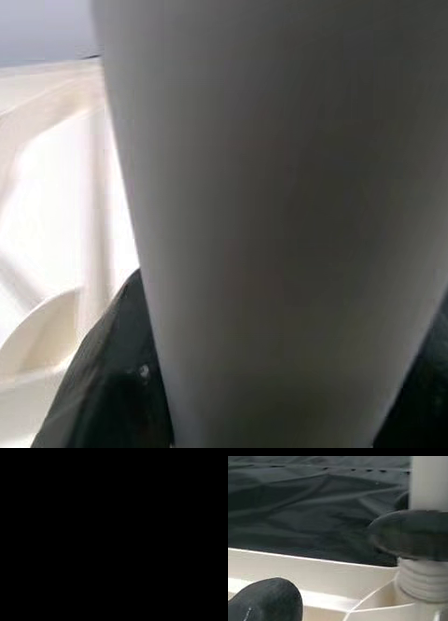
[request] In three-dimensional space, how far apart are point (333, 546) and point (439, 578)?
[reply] About 16.0 centimeters.
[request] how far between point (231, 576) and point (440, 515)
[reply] About 17.8 centimeters.
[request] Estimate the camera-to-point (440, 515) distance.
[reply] About 17.1 centimeters.
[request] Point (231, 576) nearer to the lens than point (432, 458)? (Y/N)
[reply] N.
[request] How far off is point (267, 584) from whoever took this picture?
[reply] About 9.6 centimeters.
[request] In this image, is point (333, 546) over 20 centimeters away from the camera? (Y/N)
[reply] Y.
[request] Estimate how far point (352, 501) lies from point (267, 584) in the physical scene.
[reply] About 34.4 centimeters.
